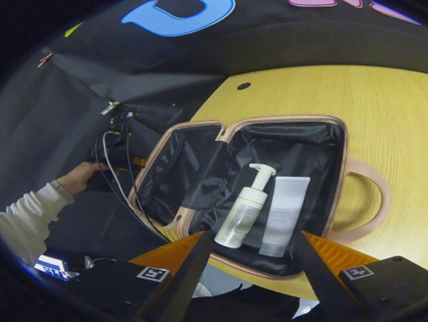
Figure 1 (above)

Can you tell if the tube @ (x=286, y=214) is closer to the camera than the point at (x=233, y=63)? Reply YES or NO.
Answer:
YES
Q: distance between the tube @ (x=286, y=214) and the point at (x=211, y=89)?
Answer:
59.8 cm
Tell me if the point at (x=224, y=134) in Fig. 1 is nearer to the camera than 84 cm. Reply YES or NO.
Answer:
YES
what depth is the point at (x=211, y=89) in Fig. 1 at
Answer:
64.2 cm
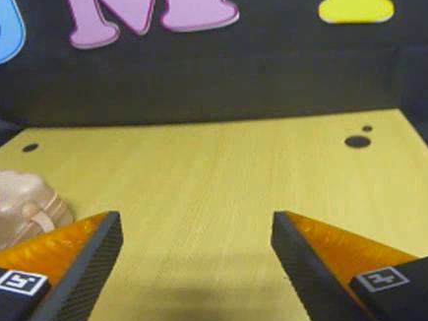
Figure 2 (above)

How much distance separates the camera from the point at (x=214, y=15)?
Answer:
52.9 cm
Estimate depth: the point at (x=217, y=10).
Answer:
51.9 cm
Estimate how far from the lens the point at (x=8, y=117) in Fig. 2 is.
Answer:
71.8 cm
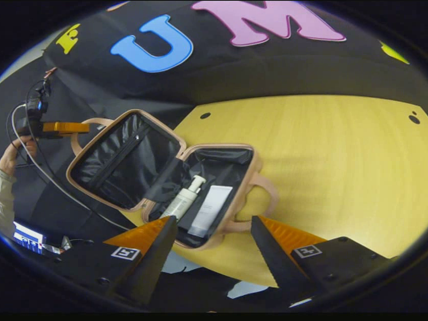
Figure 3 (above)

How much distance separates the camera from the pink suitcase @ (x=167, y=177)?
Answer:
43.4 cm
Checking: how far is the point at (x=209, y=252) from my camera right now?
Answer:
28.7 cm
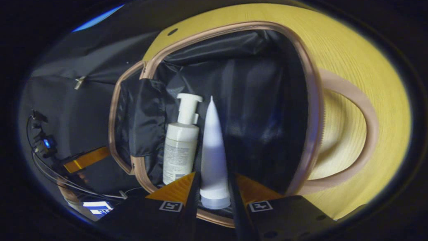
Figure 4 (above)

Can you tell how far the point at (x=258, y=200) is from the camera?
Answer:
7.3 cm
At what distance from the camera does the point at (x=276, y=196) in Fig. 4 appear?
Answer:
7.6 cm
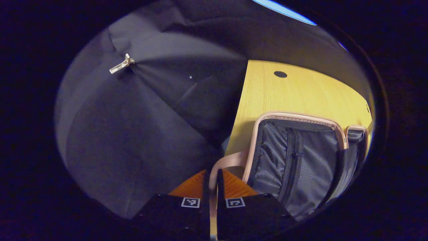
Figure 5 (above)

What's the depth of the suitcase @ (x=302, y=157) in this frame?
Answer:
13.7 cm
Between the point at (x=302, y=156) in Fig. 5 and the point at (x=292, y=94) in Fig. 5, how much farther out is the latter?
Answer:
13.5 cm
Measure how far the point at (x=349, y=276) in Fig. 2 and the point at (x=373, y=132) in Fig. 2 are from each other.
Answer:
59.9 cm
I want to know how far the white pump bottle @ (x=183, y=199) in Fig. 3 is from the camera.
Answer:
36.8 cm
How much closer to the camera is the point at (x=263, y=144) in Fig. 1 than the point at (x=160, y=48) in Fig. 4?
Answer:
7.6 cm
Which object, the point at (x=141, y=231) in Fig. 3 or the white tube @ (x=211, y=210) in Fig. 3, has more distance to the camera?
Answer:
The white tube @ (x=211, y=210) in Fig. 3
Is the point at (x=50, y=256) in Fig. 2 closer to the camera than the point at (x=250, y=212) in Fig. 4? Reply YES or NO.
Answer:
NO
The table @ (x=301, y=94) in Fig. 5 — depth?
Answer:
26.5 cm
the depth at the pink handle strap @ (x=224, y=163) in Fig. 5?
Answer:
15.9 cm
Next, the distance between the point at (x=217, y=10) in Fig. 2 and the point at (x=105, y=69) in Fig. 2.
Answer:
30.7 cm
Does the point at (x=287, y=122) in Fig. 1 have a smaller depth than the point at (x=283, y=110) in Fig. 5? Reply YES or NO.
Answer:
NO
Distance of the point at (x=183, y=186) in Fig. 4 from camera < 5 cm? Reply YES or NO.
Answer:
NO
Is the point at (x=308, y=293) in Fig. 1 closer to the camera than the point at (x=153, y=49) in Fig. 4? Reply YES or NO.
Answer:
YES
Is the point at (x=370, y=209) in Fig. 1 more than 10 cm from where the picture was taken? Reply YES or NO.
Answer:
YES
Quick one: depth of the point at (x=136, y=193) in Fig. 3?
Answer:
40.8 cm
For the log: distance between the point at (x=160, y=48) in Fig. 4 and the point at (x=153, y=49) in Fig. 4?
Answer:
4.5 cm
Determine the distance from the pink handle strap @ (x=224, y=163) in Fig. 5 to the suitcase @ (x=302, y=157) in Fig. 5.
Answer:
14.3 cm
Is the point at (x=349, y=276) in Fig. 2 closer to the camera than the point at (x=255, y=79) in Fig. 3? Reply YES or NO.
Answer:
YES
